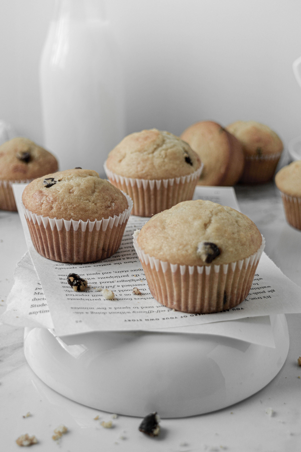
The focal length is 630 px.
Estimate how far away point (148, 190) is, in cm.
49.4
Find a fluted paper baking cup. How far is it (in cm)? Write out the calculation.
Position in the image: (199, 282)
Edge pixels: (147, 280), (251, 283)
Span in pixels = sqrt((251 - 147)**2 + (283 - 280)**2) = 104 px
Real span ~ 5.9 cm
Depth = focal length * real span / span in pixels = 630 * 5.9 / 104 = 35.7 cm
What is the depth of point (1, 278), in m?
0.45
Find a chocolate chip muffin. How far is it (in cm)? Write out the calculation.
Position in the image: (199, 256)
Edge pixels: (138, 255), (259, 257)
Span in pixels = sqrt((259 - 138)**2 + (257 - 255)**2) = 121 px
Real span ~ 6.8 cm
Depth = focal length * real span / span in pixels = 630 * 6.8 / 121 = 35.4 cm
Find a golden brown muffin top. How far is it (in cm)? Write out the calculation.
Position in the image: (199, 234)
Edge pixels: (138, 235), (260, 234)
Span in pixels = sqrt((260 - 138)**2 + (235 - 234)**2) = 122 px
Real span ~ 6.9 cm
Depth = focal length * real span / span in pixels = 630 * 6.9 / 122 = 35.6 cm
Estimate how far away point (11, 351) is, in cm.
37.3
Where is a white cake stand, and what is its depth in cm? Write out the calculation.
Position in the image: (154, 368)
Edge pixels: (29, 364), (279, 370)
Span in pixels = sqrt((279 - 29)**2 + (370 - 364)**2) = 250 px
Real span ~ 13.0 cm
Depth = focal length * real span / span in pixels = 630 * 13.0 / 250 = 32.8 cm
